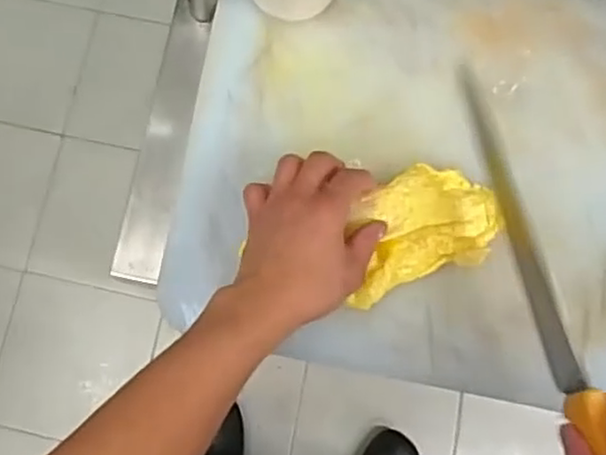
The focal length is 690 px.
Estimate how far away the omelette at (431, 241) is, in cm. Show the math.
Endpoints: (348, 298), (500, 232)
True size ≈ 12.5 cm
Apparent size = √((500 - 348)² + (298 - 232)²) = 166 px
Depth = focal length · true size / apparent size = 690 · 12.5 / 166 = 52.0 cm
